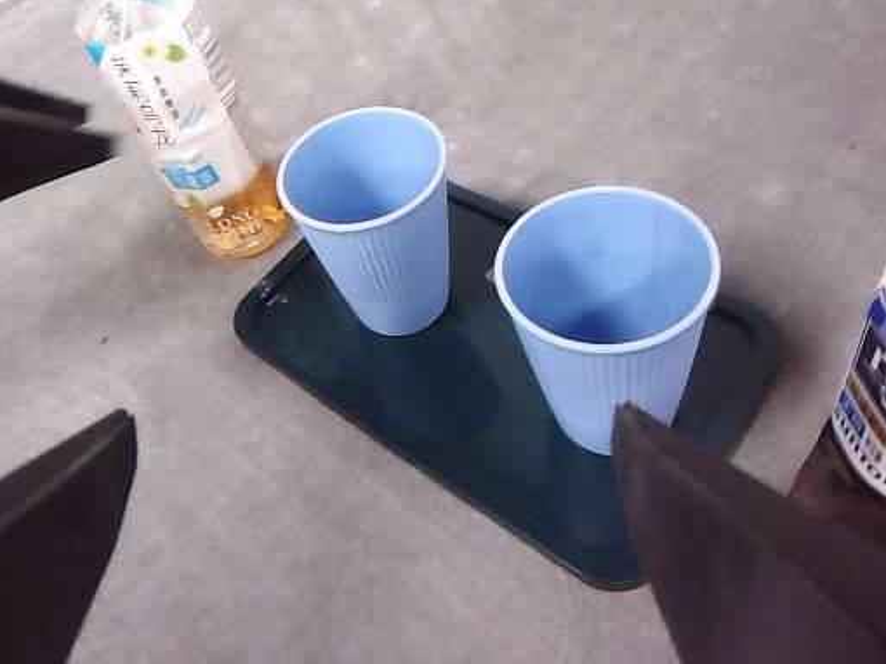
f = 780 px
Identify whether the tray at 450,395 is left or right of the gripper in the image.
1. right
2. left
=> 1
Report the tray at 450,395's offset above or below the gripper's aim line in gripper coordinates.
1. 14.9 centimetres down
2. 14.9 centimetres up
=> 1
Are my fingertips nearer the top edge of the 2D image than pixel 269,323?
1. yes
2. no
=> 2
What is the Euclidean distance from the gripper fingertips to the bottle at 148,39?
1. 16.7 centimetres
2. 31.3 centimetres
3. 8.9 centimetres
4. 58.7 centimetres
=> 2
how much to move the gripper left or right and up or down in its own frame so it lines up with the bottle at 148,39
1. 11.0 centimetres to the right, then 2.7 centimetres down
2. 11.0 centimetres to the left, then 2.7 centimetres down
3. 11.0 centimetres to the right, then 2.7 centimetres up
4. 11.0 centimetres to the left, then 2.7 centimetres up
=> 4
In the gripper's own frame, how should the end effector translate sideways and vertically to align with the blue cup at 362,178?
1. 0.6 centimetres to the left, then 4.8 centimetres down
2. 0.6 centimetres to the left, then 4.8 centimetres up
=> 1
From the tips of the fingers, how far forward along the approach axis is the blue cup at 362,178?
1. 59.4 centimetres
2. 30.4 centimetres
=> 2
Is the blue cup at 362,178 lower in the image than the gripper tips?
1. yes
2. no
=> 2
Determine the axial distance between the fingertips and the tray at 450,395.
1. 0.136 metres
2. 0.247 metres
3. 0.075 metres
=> 2
